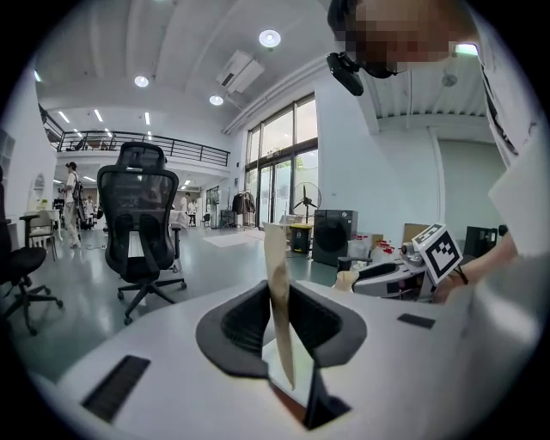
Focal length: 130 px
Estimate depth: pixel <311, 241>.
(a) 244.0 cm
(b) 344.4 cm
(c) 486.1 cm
a
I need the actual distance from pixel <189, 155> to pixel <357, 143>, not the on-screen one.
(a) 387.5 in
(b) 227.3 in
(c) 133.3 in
b
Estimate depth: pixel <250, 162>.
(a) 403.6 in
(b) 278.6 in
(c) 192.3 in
c
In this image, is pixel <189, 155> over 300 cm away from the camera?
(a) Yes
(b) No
a
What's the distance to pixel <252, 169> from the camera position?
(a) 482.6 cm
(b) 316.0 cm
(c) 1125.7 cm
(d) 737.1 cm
a
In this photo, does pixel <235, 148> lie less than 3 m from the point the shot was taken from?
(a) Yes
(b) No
b
